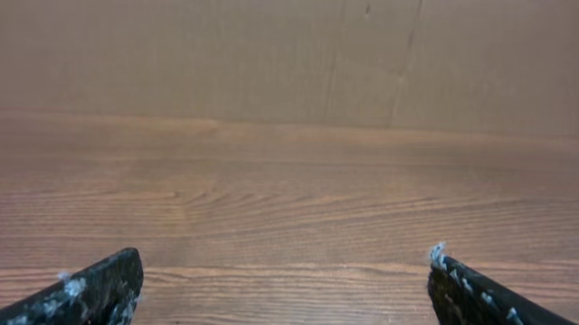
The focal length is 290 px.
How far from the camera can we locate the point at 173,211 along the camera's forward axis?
0.358m

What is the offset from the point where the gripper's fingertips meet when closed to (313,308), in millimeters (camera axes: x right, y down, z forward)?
(22, 98, 170)

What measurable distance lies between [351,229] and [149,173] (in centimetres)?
29.1

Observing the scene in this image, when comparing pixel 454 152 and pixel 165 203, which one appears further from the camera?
pixel 454 152

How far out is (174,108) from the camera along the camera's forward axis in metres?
0.593

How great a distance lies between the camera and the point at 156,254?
30.1cm

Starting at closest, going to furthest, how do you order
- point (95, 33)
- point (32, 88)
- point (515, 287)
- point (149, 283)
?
point (149, 283) < point (515, 287) < point (95, 33) < point (32, 88)

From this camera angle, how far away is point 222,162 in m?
0.466

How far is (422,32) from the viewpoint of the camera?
56.3 centimetres

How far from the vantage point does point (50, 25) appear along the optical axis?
503 millimetres

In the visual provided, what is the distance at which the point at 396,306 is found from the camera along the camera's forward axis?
275 millimetres

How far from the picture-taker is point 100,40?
0.521 meters

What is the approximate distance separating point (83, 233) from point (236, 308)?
0.193 metres

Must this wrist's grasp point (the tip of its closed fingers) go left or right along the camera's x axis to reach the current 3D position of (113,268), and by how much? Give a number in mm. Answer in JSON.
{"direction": "left", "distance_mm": 47}

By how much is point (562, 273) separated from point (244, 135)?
19.09 inches

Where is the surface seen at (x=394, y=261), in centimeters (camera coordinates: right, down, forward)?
(11.4, 10.8, 32.2)

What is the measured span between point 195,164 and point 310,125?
271 mm

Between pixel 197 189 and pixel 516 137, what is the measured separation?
0.712 m

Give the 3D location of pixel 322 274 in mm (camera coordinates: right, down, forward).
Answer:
(32, 114, 299)

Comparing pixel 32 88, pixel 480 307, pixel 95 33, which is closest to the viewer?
pixel 480 307

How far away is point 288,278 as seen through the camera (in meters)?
0.290

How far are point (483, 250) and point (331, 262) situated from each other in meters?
0.190

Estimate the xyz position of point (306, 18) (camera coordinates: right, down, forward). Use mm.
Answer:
(29, -264, 534)

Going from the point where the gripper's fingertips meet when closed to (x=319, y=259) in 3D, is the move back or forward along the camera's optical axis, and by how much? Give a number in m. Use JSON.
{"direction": "forward", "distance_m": 0.219}

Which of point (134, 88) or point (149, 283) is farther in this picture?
point (134, 88)

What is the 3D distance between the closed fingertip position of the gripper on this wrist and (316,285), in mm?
211

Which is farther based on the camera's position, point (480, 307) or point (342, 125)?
point (342, 125)
